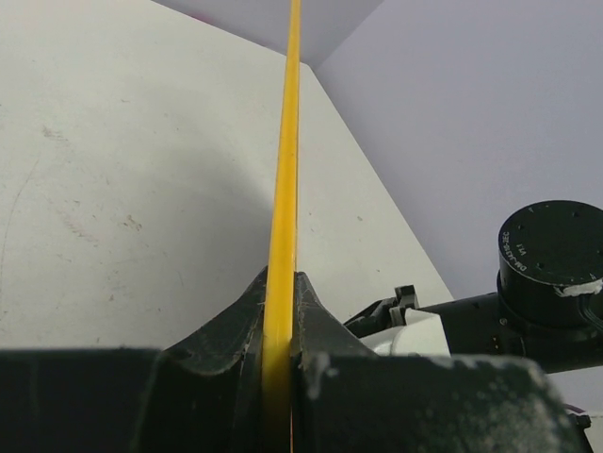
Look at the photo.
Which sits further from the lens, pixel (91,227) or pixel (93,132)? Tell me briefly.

Between pixel (93,132) and pixel (91,227), the greater distance from the camera belongs to pixel (93,132).

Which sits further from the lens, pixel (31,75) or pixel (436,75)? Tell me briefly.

Between pixel (436,75) and pixel (31,75), the greater distance from the camera belongs to pixel (436,75).

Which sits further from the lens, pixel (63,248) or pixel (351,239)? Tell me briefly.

Between pixel (351,239) and pixel (63,248), the greater distance from the camera belongs to pixel (351,239).

